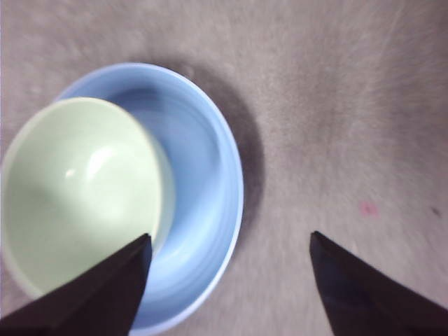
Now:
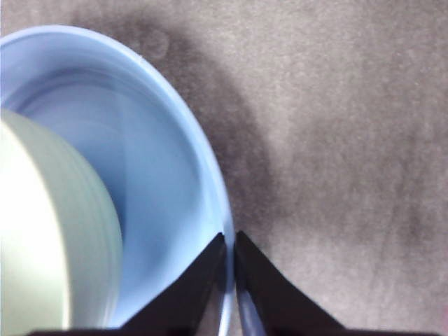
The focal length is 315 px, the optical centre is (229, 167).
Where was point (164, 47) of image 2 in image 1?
[190, 75]
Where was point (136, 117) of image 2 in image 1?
[176, 114]
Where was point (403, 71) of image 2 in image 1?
[325, 78]
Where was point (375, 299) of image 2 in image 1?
[323, 204]
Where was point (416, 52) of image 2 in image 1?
[331, 68]
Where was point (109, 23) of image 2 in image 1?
[156, 62]
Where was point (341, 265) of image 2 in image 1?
[302, 188]
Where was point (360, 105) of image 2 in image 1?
[305, 98]
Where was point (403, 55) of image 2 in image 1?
[325, 70]
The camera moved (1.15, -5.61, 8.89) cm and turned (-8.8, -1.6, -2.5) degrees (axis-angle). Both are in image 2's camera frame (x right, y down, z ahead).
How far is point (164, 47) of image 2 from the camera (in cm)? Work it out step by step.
Same point in image 1: (190, 75)
Lens distortion: small
Corrected for the turn = (190, 75) rotated by (8.8, 1.6, 2.5) degrees = (202, 18)
Disparity in x = 202 - 164 = 38 px
Pixels from centre = 202 - 229 = -27 px
Depth = (focal length * move right - pixels from centre * move ahead) / disparity = (315 * 1.15 - (-27) * 8.89) / 38 = (362.25 - (-240.03)) / 38 = 602.28 / 38 = 15.8 cm
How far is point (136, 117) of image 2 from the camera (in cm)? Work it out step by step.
Same point in image 1: (176, 114)
Lens distortion: small
Corrected for the turn = (176, 114) rotated by (8.8, 1.6, 2.5) degrees = (187, 61)
Disparity in y = 61 - 117 = -56 px
Pixels from centre = 61 - 167 = -106 px
Depth = (focal length * move down - pixels from centre * move ahead) / disparity = (315 * (-5.61) - (-106) * 8.89) / (-56) = (-1767.15 - (-942.34)) / (-56) = -824.81 / (-56) = 14.7 cm
